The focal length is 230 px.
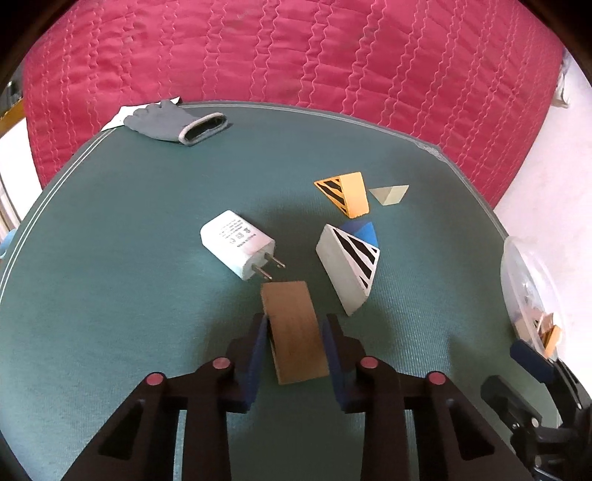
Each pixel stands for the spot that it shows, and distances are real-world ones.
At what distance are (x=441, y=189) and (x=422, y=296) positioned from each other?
24.1 cm

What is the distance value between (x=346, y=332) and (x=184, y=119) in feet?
1.09

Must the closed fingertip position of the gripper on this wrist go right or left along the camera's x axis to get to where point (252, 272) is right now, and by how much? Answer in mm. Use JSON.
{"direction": "left", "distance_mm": 29}

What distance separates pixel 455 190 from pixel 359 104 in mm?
277

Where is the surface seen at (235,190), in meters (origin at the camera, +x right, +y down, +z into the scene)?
(-0.058, -0.064, 0.200)

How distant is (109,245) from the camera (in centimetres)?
13.9

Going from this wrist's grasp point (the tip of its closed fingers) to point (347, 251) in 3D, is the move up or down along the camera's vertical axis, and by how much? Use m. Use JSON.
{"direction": "up", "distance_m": 0.040}

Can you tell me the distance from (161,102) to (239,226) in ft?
1.16

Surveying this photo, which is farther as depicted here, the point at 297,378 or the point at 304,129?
the point at 304,129

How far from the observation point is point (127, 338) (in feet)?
0.35

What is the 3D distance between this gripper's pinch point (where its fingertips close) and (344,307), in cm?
3.7

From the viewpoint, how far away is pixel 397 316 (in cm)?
15.4

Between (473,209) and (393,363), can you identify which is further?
(473,209)

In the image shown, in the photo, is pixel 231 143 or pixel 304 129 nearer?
pixel 231 143

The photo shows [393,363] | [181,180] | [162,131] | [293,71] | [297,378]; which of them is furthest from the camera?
[293,71]

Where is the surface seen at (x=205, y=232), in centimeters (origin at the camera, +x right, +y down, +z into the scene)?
(-6.1, -1.8, 14.1)

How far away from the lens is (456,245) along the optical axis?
0.22 m

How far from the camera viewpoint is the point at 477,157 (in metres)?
0.50

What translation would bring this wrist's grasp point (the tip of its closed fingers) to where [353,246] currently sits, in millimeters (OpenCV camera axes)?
(36, -43, 13)

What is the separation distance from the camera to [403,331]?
0.482 ft

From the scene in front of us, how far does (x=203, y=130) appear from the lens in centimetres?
24.7

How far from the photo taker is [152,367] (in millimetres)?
101

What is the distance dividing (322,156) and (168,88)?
14.53 inches

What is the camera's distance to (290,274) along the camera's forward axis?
158 millimetres

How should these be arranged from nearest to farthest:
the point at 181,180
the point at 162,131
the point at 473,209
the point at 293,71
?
the point at 181,180 < the point at 162,131 < the point at 473,209 < the point at 293,71

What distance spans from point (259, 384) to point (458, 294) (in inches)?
7.54

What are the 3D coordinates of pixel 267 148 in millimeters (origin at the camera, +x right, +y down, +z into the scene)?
(-37, -138, 258)
